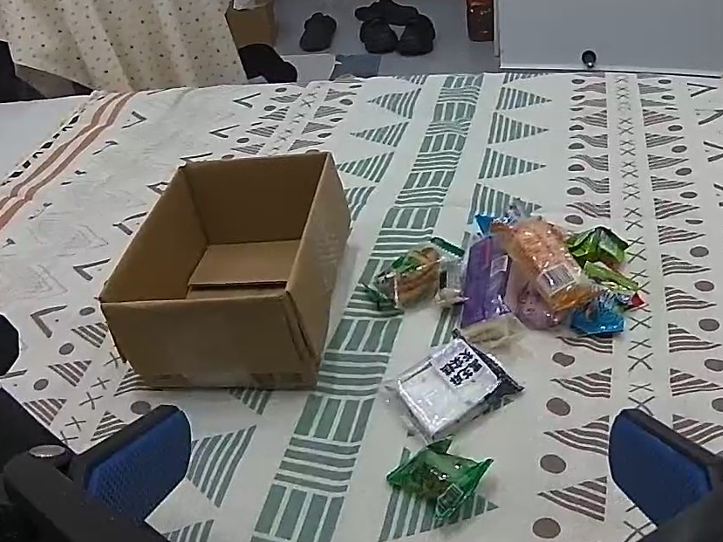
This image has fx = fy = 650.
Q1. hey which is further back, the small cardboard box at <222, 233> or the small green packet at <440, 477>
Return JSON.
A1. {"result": "small cardboard box"}

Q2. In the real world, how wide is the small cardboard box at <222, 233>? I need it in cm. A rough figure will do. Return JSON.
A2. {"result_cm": 18}

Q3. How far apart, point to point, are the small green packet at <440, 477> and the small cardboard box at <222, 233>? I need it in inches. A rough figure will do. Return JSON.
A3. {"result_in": 14}

